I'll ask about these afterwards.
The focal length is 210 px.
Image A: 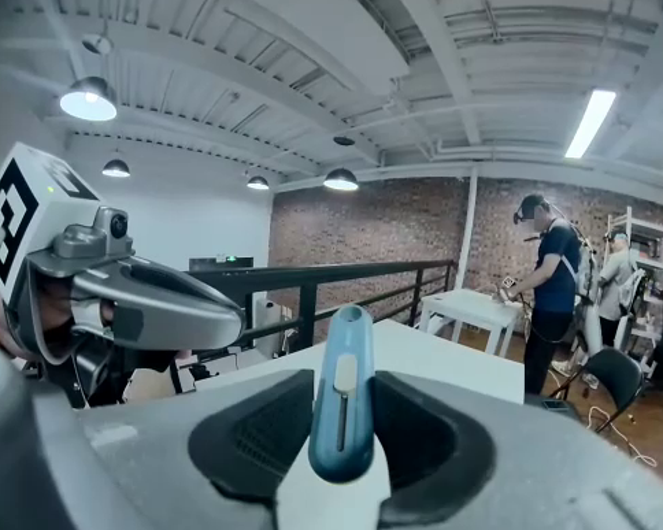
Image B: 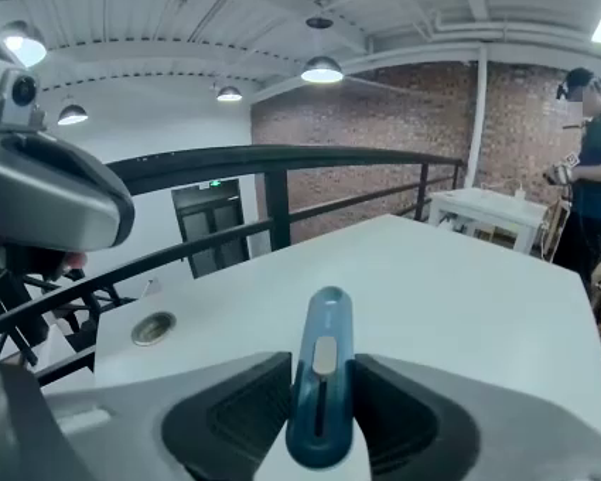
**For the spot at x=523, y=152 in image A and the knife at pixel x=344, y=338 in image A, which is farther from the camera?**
The spot at x=523, y=152 in image A.

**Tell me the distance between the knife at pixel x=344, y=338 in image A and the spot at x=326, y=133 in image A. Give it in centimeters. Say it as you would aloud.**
Three hundred thirty-five centimetres.

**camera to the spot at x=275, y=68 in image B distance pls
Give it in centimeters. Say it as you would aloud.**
Three hundred sixty-four centimetres.

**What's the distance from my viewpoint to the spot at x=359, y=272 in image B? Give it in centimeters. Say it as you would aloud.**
Thirty-eight centimetres.

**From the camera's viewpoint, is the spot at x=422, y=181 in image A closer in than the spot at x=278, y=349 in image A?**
Yep.

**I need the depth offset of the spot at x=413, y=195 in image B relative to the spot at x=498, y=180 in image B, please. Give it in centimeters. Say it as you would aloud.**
One hundred centimetres.

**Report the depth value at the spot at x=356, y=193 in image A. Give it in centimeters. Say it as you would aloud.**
Four hundred twenty-five centimetres.

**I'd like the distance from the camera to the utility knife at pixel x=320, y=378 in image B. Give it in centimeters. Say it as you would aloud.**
Nine centimetres.

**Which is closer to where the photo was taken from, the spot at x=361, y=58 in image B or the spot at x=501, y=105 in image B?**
The spot at x=501, y=105 in image B.

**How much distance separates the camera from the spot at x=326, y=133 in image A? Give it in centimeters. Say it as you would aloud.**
Two hundred eighty centimetres.

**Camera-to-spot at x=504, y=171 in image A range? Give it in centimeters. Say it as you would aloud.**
Two hundred forty centimetres.

